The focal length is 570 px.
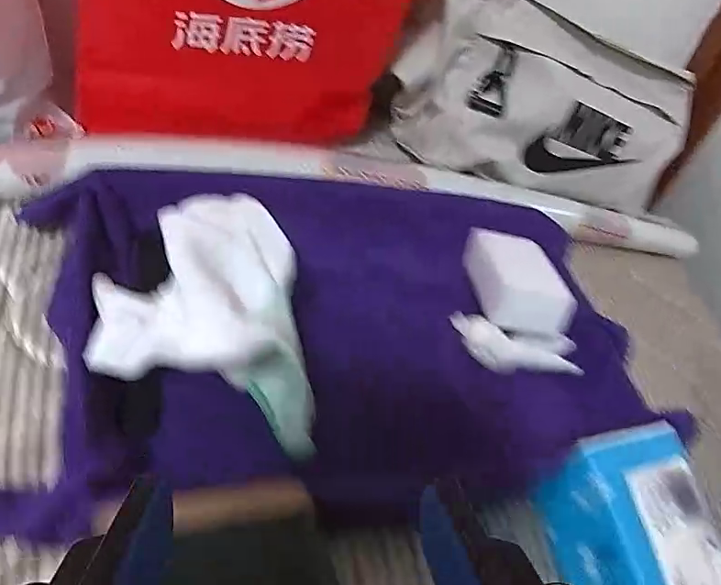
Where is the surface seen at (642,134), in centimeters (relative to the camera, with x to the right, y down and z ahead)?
(28.1, -16.0, 49.4)

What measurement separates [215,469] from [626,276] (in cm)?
46.5

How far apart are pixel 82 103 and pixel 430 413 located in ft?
1.05

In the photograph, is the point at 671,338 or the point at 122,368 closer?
the point at 122,368

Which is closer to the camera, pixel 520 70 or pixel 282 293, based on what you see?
pixel 282 293

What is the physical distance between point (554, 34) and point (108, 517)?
472 mm

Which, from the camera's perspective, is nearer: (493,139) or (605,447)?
(605,447)

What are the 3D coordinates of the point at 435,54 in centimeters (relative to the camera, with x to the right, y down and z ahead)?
(6.5, -19.8, 43.8)

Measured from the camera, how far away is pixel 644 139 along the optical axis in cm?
49.7

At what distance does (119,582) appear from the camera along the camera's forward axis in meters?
0.07

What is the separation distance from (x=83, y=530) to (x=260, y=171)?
0.24 m

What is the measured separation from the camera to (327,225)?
368mm

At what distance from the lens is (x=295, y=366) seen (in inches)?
8.79

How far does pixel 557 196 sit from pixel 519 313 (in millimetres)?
191

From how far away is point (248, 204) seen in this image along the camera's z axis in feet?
0.92

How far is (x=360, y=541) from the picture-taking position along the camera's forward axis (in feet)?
0.82

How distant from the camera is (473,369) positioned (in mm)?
340

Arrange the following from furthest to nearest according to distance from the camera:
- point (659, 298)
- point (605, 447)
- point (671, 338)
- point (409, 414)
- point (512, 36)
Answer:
point (659, 298)
point (671, 338)
point (512, 36)
point (409, 414)
point (605, 447)

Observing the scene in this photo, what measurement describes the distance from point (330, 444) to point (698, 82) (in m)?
0.71

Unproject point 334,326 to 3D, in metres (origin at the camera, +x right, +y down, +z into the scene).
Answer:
(-0.015, 0.020, 0.328)

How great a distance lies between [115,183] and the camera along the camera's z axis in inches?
11.89

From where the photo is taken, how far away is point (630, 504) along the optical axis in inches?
9.67

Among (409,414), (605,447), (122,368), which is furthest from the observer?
(409,414)
